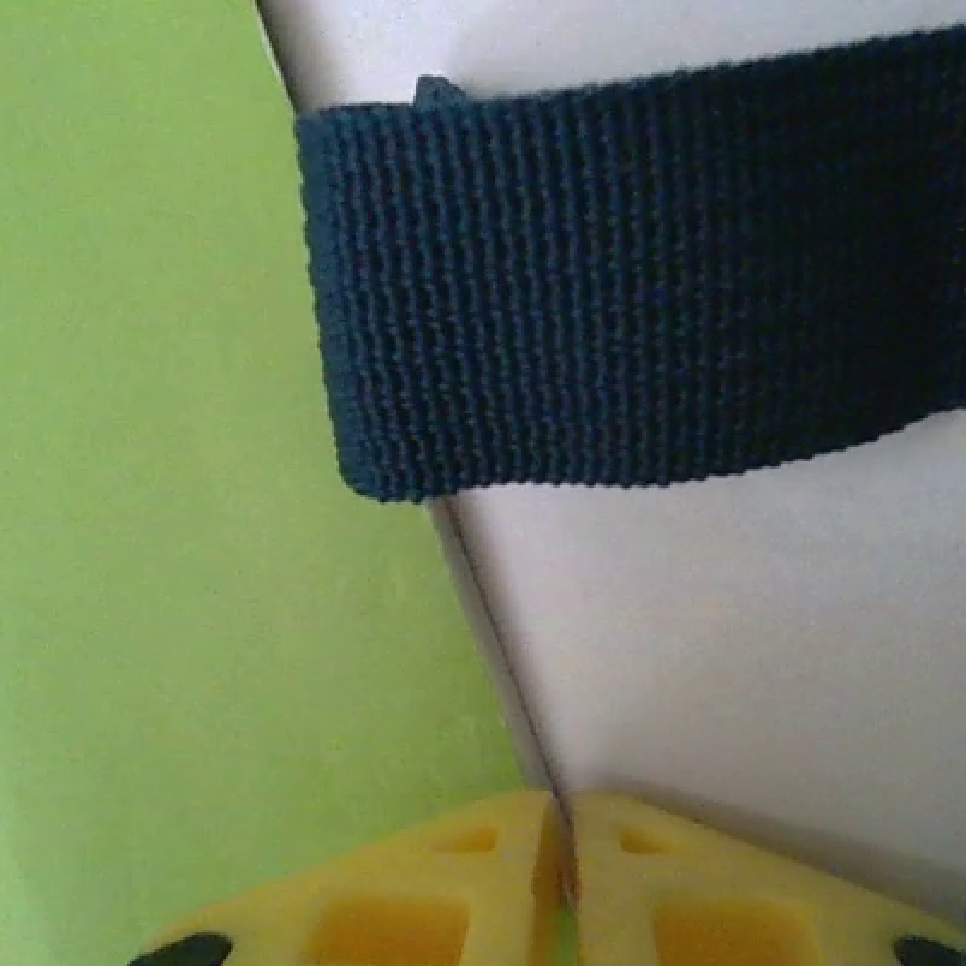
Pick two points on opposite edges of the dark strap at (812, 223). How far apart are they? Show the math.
True size ~ 2.4 cm
Endpoints: (806, 55), (821, 453)
Apparent size = sqrt((821 - 806)**2 + (453 - 55)**2) = 398 px
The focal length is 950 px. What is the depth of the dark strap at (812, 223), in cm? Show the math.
Distance = focal length * true size / apparent size = 950 * 2.4 / 398 = 5.7 cm
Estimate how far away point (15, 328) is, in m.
0.112
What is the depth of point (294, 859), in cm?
10.5
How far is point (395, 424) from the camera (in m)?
0.064
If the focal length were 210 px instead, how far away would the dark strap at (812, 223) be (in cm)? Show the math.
Distance = focal length * true size / apparent size = 210 * 2.4 / 398 = 1.3 cm
